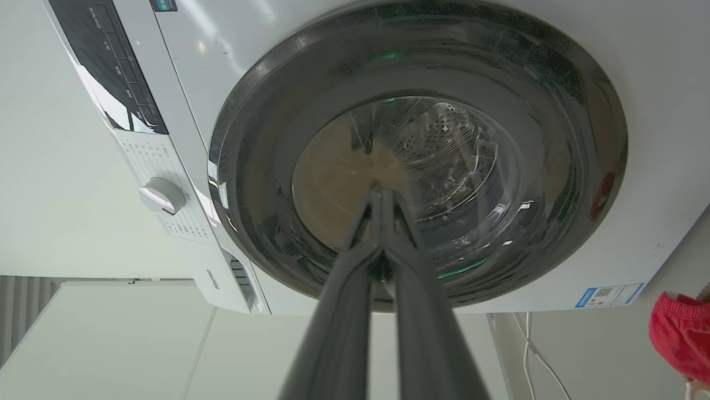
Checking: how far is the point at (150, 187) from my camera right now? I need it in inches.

18.8 in

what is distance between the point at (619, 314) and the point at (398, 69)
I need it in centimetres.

74.7 cm

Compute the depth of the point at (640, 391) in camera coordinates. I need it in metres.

0.615 m

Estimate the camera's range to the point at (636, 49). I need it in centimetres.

30.6 cm

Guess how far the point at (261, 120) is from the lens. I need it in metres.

0.337 m

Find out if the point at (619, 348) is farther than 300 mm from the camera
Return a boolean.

true

